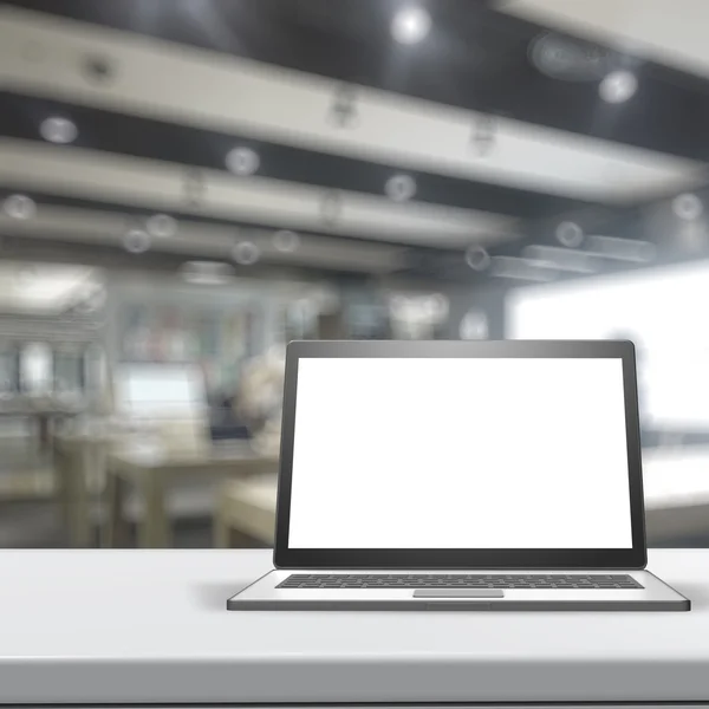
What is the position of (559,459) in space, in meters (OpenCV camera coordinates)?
(0.18, 0.09, 0.70)

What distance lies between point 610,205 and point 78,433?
342 centimetres

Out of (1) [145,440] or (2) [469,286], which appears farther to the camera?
(2) [469,286]

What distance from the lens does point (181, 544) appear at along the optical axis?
134 inches

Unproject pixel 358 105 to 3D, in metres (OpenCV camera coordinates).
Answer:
(0.02, -1.15, 3.72)

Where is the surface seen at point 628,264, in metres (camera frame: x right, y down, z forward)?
(1.90, -0.63, 5.61)

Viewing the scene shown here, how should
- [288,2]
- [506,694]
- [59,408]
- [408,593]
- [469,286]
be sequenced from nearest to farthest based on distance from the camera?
[506,694], [408,593], [288,2], [59,408], [469,286]

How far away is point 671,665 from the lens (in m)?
0.48

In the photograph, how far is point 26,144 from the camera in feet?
12.2

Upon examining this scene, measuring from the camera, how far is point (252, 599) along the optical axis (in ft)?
1.95

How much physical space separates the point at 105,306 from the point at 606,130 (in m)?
2.67

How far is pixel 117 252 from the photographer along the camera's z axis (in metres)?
4.36

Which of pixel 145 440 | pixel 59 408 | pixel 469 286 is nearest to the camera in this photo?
pixel 145 440

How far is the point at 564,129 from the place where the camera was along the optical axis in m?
3.75

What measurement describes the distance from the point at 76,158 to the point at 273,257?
1.21m

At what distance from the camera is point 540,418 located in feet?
2.35

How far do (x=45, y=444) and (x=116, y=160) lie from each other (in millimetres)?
1408

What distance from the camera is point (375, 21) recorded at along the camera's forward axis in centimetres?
298

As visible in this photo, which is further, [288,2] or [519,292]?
[519,292]

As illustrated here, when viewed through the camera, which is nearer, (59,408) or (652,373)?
(59,408)

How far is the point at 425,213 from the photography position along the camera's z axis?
479cm

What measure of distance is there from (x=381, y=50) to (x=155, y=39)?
33.8 inches

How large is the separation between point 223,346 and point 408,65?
1.78m
